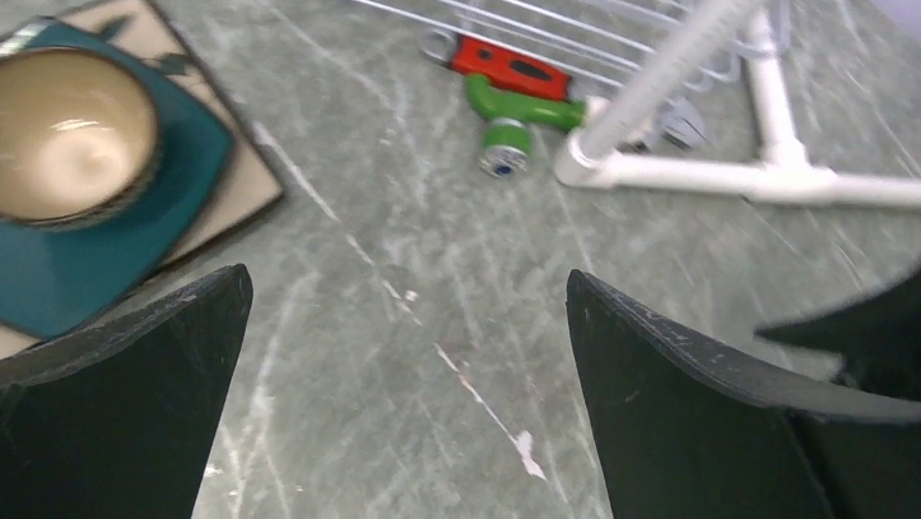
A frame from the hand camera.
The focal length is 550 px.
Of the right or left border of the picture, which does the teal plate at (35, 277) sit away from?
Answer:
right
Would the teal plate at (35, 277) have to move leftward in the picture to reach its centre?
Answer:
no
